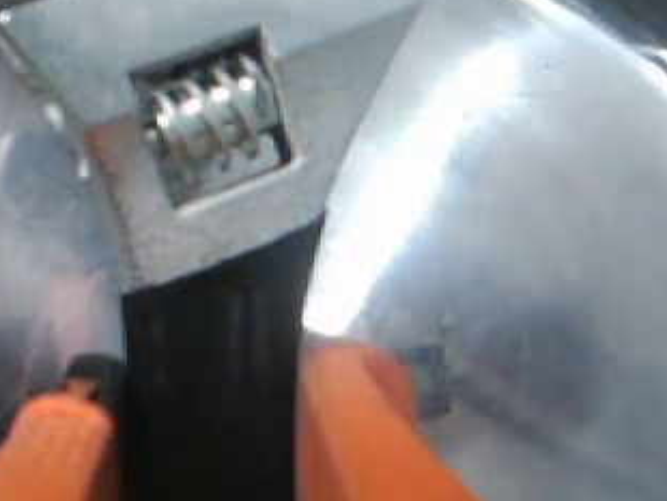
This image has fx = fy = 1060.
Operator: Does the steel bowl at <609, 216> or the surface at <276, 162> sit farther from the camera?
Robot: the steel bowl at <609, 216>
Operator: How far does the adjustable wrench at <244, 44> lie from the point of view of this shot, in cm?
Robot: 10.8 cm
Operator: Judging by depth only, is the surface at <502, 418> nearer to the viewer than the surface at <132, 497>?
Robot: no
Operator: how far the steel bowl at <609, 216> from the surface at <502, 123>
Answer in cm.
Robot: 2.5 cm
Operator: How far off is the surface at <556, 416> from whoever took this picture, in cm?
Robot: 19.1 cm
